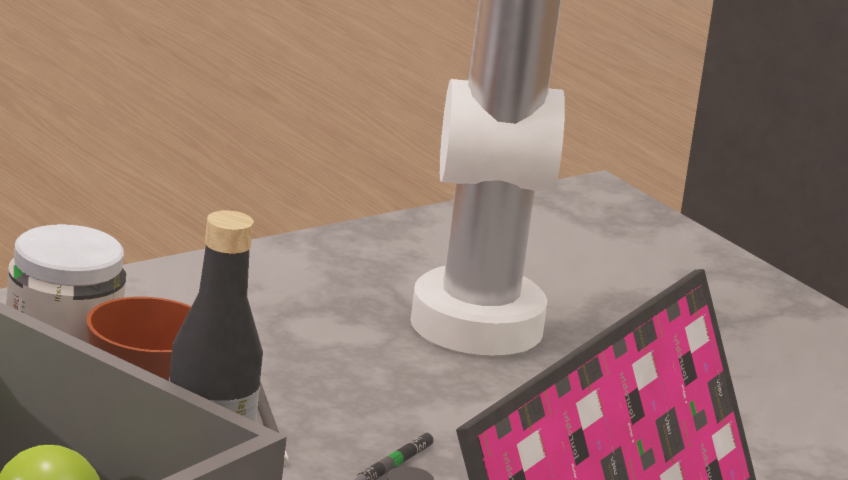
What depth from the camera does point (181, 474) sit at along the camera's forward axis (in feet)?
7.076

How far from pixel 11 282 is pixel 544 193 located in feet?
2.041

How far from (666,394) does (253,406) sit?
273 millimetres

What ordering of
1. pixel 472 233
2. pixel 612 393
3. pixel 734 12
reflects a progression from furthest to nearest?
pixel 734 12 > pixel 472 233 > pixel 612 393

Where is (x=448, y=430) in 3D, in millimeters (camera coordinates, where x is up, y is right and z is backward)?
(-139, 18, -2523)

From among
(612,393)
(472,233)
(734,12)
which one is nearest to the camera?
(612,393)

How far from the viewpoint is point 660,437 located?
7.500ft

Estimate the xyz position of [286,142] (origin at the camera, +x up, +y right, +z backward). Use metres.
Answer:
(0.137, -0.193, -4.883)

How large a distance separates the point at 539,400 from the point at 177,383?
25.7 cm

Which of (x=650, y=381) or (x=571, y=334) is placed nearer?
(x=650, y=381)

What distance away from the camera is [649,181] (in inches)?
192.98

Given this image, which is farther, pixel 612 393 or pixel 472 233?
pixel 472 233

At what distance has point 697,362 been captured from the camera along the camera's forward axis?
2.337 meters

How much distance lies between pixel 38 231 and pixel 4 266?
190.5 centimetres

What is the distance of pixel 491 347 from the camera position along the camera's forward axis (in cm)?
263.7

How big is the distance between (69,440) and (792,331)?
0.681m

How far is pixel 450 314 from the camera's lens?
263.2cm

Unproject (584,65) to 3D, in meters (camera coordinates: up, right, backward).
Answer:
(0.267, 0.245, -5.304)

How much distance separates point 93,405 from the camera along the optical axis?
7.567ft

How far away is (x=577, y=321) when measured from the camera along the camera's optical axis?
2724 mm

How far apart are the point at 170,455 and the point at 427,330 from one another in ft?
1.376

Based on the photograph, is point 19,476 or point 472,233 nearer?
point 19,476

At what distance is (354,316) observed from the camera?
2.685 meters
